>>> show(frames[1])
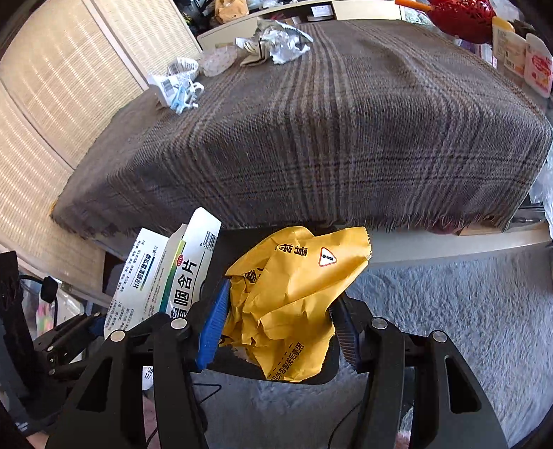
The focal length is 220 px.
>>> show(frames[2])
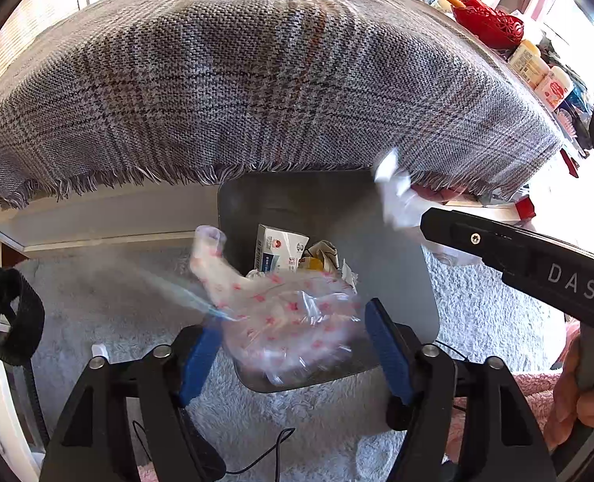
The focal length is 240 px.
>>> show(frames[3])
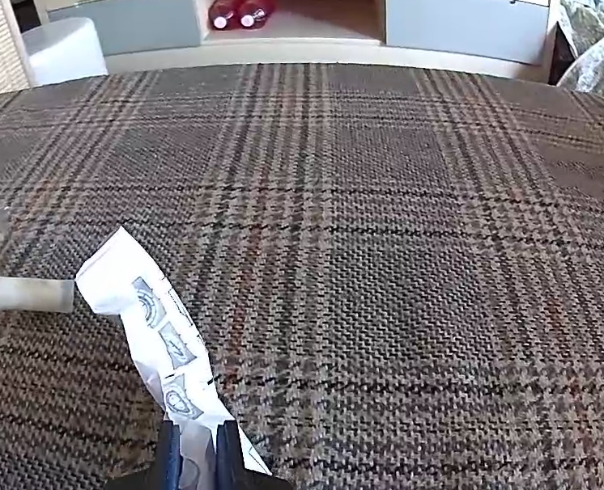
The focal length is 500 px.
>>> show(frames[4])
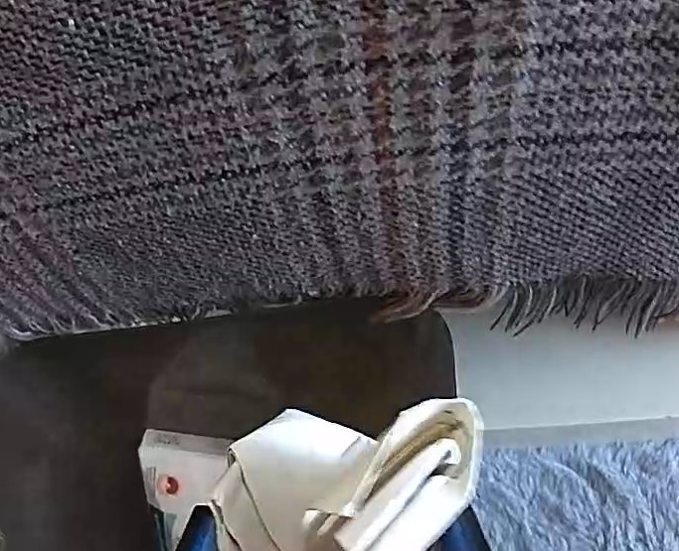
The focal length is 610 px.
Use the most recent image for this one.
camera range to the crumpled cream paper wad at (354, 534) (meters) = 0.093
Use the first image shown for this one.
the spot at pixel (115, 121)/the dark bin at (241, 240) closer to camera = dark bin at (241, 240)
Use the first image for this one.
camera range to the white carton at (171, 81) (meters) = 0.230
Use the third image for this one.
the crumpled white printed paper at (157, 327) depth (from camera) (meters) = 0.129
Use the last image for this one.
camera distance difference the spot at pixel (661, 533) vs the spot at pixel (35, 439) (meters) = 0.125
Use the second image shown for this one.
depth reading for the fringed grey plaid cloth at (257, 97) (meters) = 0.134
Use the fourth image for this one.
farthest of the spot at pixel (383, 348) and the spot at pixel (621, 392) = spot at pixel (621, 392)
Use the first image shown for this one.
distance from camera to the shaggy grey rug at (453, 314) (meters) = 0.311
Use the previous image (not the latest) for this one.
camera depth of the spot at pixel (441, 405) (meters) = 0.147
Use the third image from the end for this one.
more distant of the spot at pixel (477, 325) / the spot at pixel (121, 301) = spot at pixel (477, 325)
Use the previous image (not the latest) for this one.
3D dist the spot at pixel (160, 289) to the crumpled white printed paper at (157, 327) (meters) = 0.011
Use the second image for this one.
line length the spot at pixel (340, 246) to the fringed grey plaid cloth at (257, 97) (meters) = 0.260
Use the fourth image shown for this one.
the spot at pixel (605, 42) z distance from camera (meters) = 0.103
